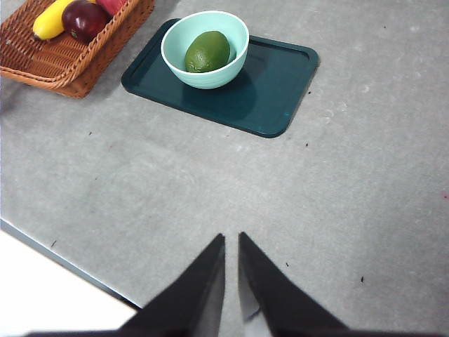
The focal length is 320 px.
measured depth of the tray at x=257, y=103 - 436 millimeters
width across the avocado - 57 millimeters
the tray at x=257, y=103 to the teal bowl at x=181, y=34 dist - 141 millimeters
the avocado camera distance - 410 millimeters
